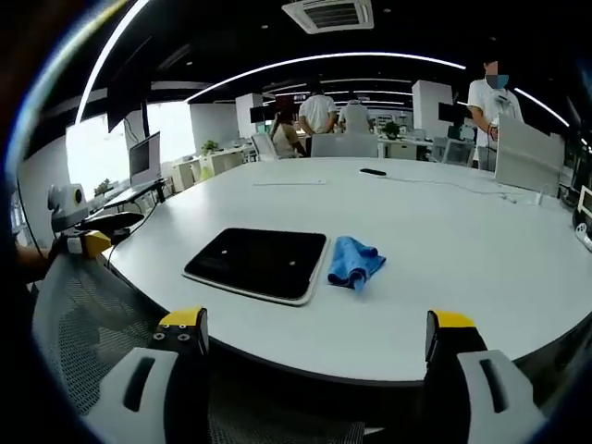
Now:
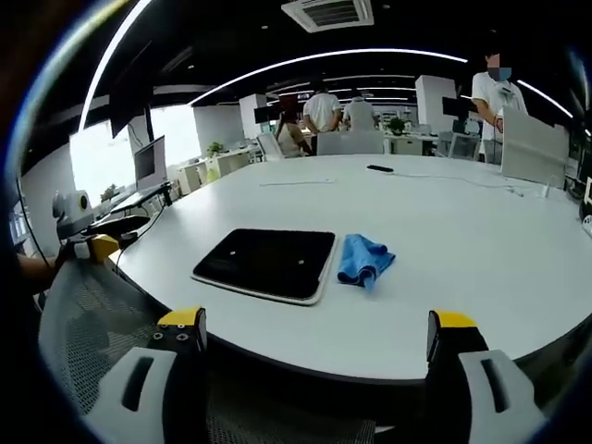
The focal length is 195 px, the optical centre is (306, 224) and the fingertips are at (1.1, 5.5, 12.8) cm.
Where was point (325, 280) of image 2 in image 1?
[315, 281]
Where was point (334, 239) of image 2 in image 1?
[325, 240]
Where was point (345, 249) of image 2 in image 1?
[336, 251]
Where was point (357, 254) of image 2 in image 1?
[347, 256]
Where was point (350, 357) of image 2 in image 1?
[340, 358]
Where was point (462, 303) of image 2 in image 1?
[456, 306]
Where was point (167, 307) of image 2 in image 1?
[158, 304]
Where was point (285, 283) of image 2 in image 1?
[275, 283]
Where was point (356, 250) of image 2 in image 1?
[347, 252]
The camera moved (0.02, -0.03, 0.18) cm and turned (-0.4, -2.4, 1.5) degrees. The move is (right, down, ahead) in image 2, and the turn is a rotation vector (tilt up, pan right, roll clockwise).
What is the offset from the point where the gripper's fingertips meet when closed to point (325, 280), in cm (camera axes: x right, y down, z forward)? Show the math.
Same point in image 1: (315, 281)
Lens distortion: small
Without the rotation = (315, 281) rotated by (0.4, 2.4, -1.5) degrees = (325, 279)
Parallax in y = 279 - 280 = -1 px, too small to triangulate
Depth ~ 24.9 cm
Right of the camera ~ 2.5 cm
Down from the camera ~ 7.4 cm
Offset = (right, down, depth) - fingertips = (2.5, 7.4, 24.9) - (1.1, 5.5, 12.8) = (1.4, 1.9, 12.1) cm
Would the fingertips close on that exact spot? no
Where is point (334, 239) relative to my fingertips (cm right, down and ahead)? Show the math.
Same point in image 1: (325, 240)
Lens distortion: small
Without the rotation = (325, 240) rotated by (0.4, 2.4, -1.5) degrees = (334, 238)
Parallax in y = 238 - 239 = -1 px, too small to triangulate
Depth ~ 32.5 cm
Right of the camera = (x - centre x) * depth / focal length = (334 - 306) * 32.5 / 195 = 4.7 cm
Down from the camera = (y - centre y) * depth / focal length = (239 - 224) * 32.5 / 195 = 2.5 cm
Offset = (right, down, depth) - fingertips = (4.7, 2.5, 32.5) - (1.1, 5.5, 12.8) = (3.6, -3.0, 19.7) cm
Would the fingertips close on that exact spot? no
